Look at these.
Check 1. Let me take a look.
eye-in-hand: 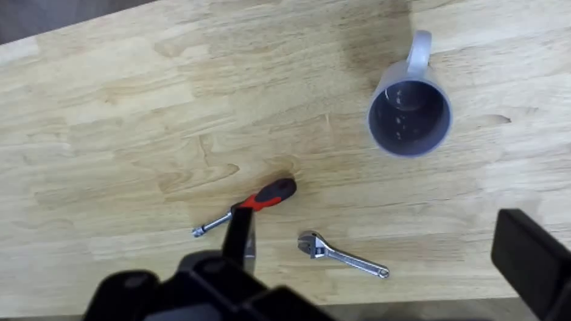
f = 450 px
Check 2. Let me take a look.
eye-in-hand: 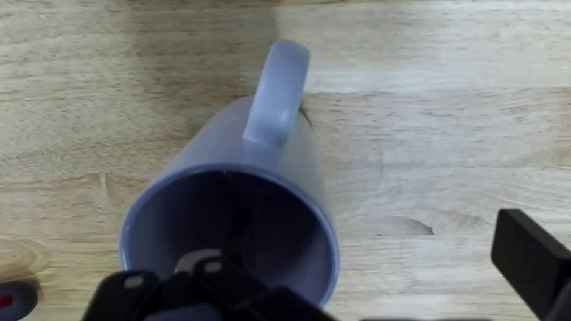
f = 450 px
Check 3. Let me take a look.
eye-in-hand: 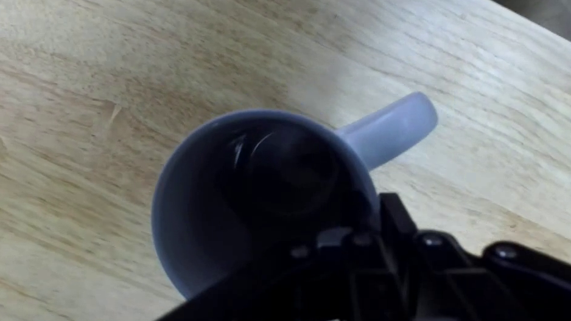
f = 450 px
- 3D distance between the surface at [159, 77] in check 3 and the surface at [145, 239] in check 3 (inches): 4.5
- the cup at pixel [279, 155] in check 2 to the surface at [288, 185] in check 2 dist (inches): 0.7
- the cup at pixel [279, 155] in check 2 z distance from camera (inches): 6.7
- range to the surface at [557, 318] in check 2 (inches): 3.4
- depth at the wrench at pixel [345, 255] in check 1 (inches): 26.8
